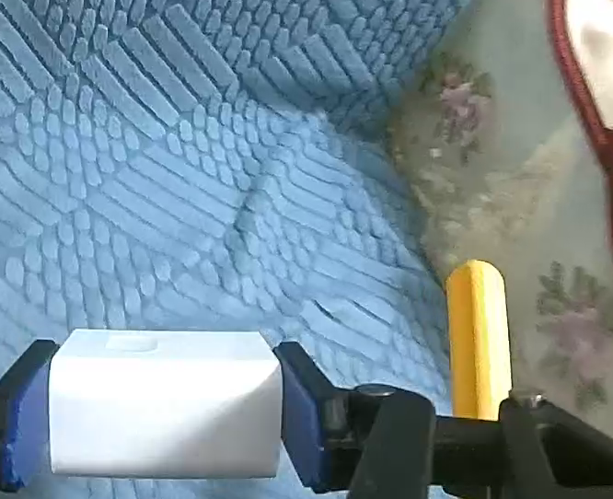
Going by depth from the camera, is the white plug-in charger at (163, 405) the nearer one relative to point (79, 146)? Reply YES or NO. -> YES
Does point (384, 68) sit beyond the 1000 millimeters mark from the camera? Reply YES or NO. -> NO
How far is the blue seat cushion at (134, 189) from me, looking through this camera? -> Around 347 millimeters.
Tell me the depth offset from point (295, 411) to point (588, 97). -> My estimate is 232 millimeters.
I want to know how far point (571, 140) is from the camera. -> Estimated at 363 millimeters.
